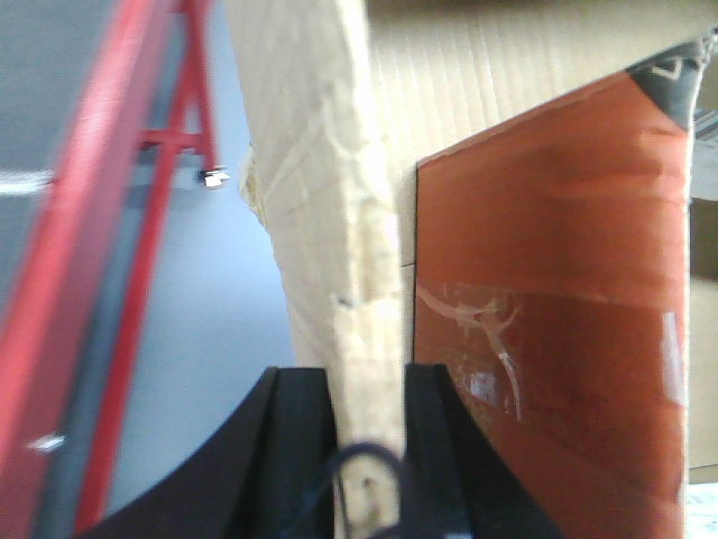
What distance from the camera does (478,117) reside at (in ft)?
0.922

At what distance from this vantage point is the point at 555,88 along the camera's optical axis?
286 millimetres

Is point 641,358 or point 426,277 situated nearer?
point 641,358

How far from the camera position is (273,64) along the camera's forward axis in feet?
0.413

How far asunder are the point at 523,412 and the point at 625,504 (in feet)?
0.189

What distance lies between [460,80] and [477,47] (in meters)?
0.018

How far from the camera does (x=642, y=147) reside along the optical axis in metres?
0.143

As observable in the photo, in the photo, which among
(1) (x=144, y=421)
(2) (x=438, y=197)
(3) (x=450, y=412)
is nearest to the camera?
(3) (x=450, y=412)

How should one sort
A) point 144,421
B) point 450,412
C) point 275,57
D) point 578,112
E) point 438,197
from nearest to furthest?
point 450,412, point 275,57, point 578,112, point 438,197, point 144,421

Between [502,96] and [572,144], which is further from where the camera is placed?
[502,96]

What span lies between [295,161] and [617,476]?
0.124 meters

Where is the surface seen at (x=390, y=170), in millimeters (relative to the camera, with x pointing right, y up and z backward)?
(22, 37, -276)

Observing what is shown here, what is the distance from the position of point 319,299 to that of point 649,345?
89 mm

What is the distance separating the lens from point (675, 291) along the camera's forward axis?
0.448ft

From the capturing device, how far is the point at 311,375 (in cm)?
10.3

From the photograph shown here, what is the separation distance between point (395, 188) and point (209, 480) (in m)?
0.217

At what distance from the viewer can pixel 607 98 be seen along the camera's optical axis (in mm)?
152

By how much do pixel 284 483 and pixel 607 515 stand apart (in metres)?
0.122

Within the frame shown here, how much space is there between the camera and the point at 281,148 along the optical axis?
133mm

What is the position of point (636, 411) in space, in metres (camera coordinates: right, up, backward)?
(0.076, -0.044, -0.147)

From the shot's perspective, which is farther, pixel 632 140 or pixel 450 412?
pixel 632 140

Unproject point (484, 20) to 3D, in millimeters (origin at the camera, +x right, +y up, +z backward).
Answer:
(68, 111, -278)

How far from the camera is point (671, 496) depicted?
140mm
